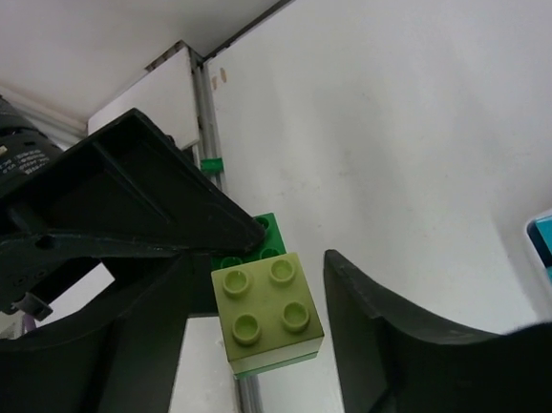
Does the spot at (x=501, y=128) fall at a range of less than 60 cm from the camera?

Yes.

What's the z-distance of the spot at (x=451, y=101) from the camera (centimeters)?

It's 37.8 cm away.

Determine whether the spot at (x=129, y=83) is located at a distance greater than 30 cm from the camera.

Yes.

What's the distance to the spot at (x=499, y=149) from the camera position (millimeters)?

The camera is 343 mm from the spot at (x=499, y=149).

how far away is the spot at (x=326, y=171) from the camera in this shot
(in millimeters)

436 mm or so.

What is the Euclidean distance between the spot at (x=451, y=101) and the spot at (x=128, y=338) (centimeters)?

~38.6 cm

